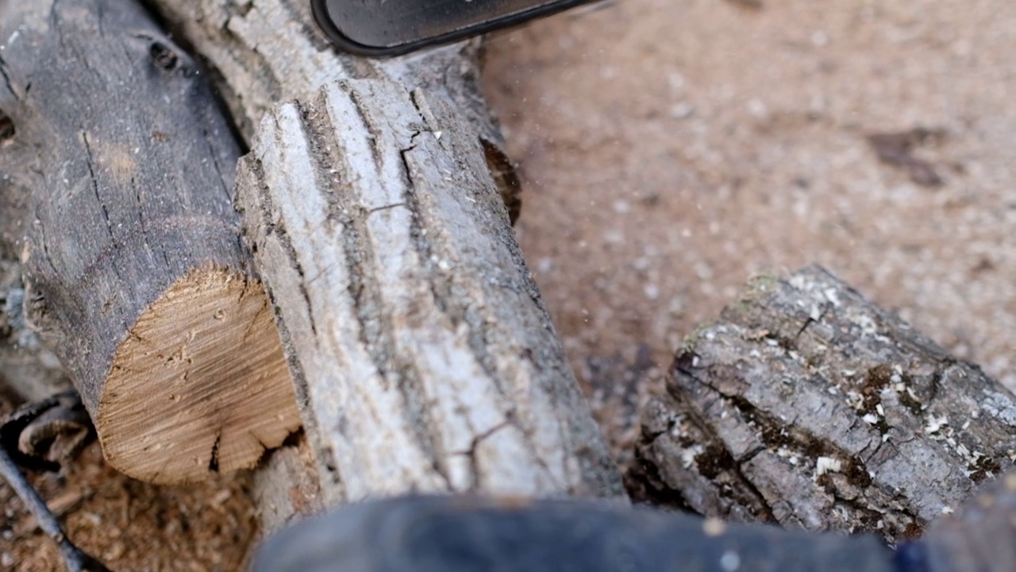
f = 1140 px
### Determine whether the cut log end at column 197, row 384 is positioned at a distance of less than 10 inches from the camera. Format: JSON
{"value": false}

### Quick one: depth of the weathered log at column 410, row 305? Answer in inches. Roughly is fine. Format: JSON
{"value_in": 19}

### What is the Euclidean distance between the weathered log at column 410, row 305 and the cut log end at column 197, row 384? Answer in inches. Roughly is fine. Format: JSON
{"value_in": 7}

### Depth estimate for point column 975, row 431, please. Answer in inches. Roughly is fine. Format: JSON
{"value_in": 23}

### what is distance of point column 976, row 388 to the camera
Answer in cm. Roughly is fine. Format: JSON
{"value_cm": 61}

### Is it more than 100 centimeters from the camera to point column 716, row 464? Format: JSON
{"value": false}

